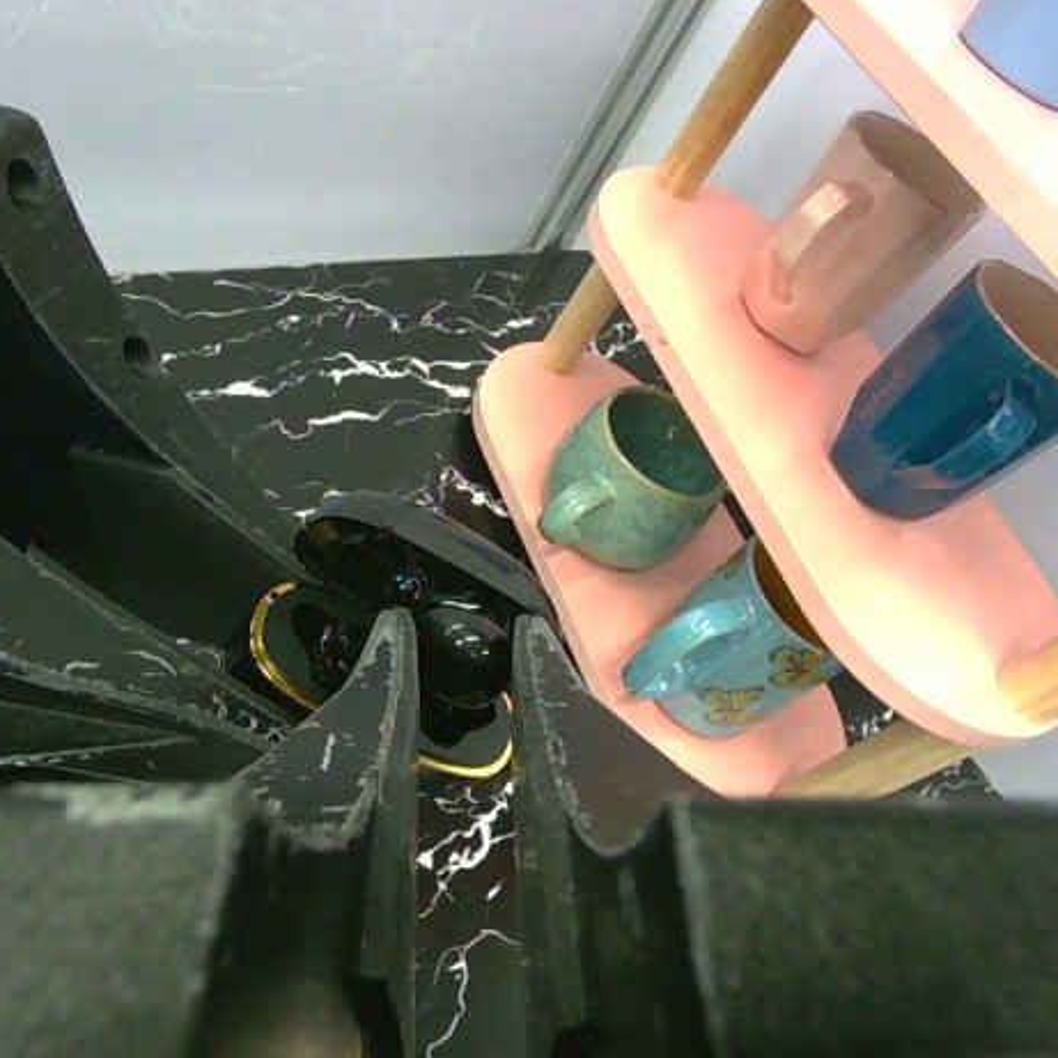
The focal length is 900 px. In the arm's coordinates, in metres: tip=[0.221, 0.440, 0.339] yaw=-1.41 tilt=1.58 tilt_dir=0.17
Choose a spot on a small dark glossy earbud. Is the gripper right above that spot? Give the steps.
Small dark glossy earbud: at (471, 641)
Where the gripper would land: (454, 653)
Offset right in the image ≈ 0.003 m
Offset up in the image ≈ 0.004 m
Image right, in the arm's axes = (cos(yaw), sin(yaw)) = (cos(-1.41), sin(-1.41)) = (0.160, -0.987)
Image up, in the arm's axes = (-sin(yaw), cos(yaw)) = (0.987, 0.160)
Move = offset right × image right + offset up × image up = 0.003 × (0.160, -0.987) + 0.004 × (0.987, 0.160) = (0.004, -0.002) m
Goal = tip + move = (0.221, 0.440) + (0.004, -0.002) = (0.225, 0.438) m
Distance to move = √(0.004² + (-0.002)²) = 0.004 m
Lined up (within 0.02 m)? 0.004 < 0.02, so yes
